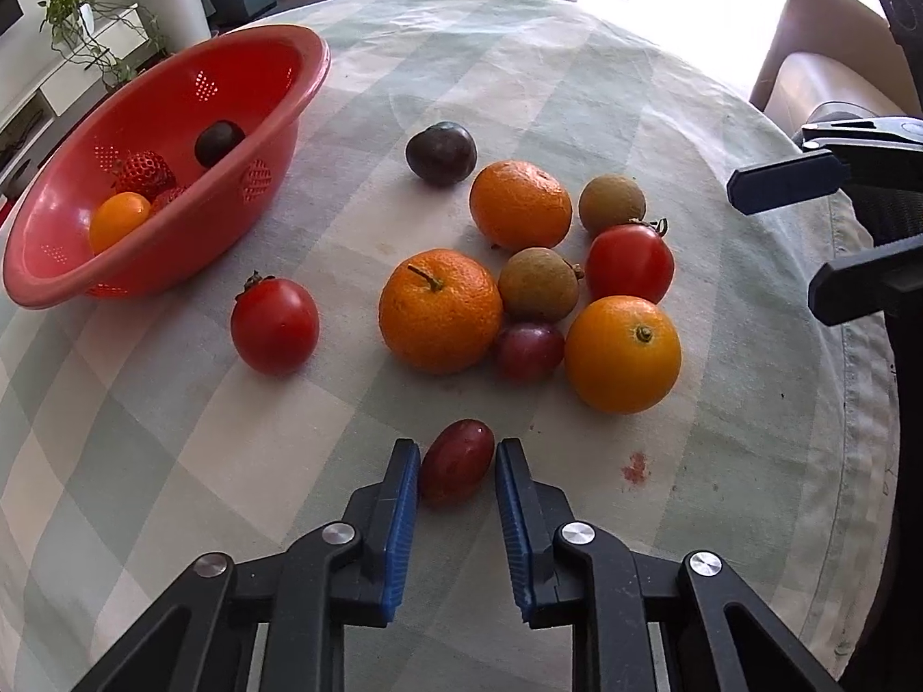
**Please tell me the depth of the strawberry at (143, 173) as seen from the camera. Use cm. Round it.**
17 cm

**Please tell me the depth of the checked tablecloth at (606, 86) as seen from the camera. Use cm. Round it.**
22 cm

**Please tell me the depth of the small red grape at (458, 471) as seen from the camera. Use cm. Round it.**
12 cm

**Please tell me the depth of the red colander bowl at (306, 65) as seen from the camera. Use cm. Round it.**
15 cm

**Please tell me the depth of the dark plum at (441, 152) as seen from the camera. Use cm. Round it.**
17 cm

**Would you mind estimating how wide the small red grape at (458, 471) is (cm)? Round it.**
2 cm

